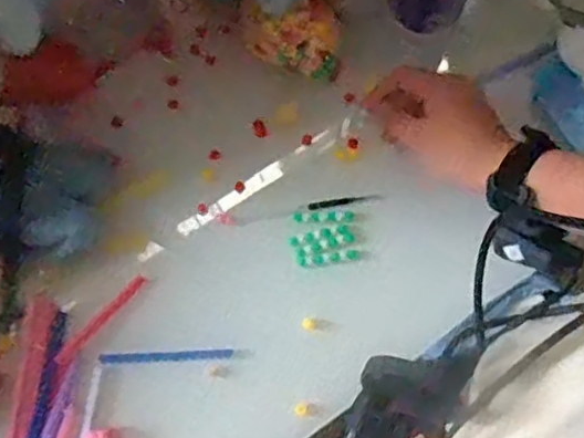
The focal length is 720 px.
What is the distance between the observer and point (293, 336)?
58.1 centimetres

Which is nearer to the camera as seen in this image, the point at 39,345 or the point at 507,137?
the point at 507,137

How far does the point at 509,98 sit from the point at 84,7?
1.092 feet

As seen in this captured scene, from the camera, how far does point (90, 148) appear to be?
1.883 feet

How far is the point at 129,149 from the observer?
58.2 cm

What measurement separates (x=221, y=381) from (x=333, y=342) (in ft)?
0.306

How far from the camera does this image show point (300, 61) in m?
0.572

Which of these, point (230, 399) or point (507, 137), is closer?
point (507, 137)

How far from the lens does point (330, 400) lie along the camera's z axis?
56.9cm

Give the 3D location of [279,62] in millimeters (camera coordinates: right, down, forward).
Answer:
(-10, -125, 573)

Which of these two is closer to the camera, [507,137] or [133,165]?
[507,137]

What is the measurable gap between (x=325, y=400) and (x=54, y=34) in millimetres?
345

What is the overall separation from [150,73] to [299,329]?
23.3 centimetres

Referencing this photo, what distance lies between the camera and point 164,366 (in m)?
0.575

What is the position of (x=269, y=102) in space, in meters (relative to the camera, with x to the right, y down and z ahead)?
(-0.018, -0.095, 0.587)

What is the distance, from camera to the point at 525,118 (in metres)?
0.568

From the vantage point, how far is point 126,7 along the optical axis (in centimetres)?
54.3

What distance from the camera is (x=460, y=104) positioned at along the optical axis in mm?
521

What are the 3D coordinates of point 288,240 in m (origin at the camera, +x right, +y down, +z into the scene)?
(-0.002, 0.018, 0.590)

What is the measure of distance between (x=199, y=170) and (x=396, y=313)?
19.8 centimetres

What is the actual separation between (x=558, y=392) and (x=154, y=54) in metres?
0.387
